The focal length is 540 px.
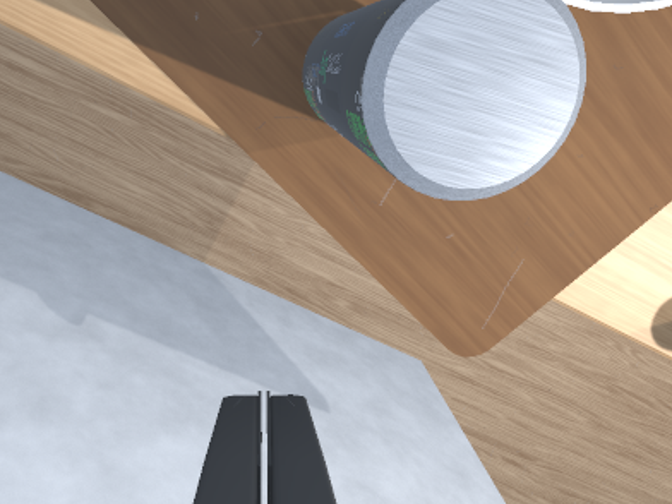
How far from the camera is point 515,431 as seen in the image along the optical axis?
1239 millimetres

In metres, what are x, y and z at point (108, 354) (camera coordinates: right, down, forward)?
(-0.262, 0.118, 0.595)

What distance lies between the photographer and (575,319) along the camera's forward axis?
1.163 m

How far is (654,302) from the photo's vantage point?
1.059 ft

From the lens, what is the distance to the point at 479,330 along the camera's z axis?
0.310m

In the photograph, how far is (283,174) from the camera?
261 mm

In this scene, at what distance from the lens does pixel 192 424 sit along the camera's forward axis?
1.874 feet

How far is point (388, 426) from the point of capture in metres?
0.811

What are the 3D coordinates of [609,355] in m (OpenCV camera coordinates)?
(0.555, 0.213, 1.207)

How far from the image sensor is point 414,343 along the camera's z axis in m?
1.122
